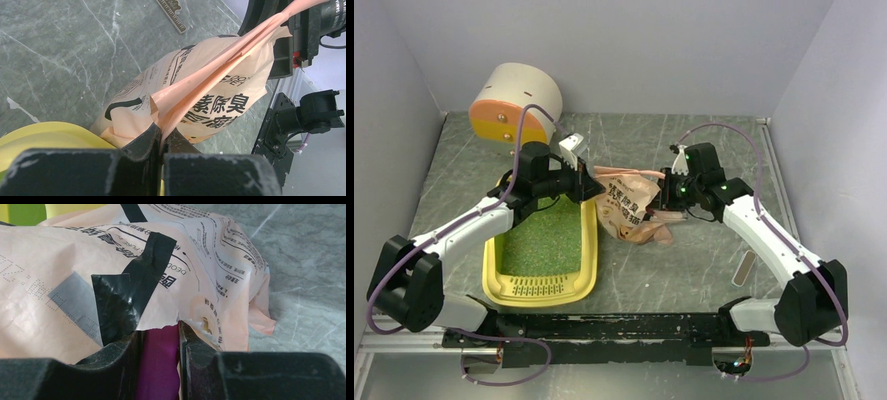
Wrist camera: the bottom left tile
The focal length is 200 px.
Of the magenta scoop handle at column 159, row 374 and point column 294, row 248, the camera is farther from point column 294, row 248.
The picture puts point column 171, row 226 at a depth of 15.0 centimetres.
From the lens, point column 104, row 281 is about 11.0 centimetres away.
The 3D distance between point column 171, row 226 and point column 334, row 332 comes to 22.1 centimetres.
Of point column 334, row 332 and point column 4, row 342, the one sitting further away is point column 334, row 332.
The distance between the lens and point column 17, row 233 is 11.0 centimetres.
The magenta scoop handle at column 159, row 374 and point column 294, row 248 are 22.0 centimetres apart.
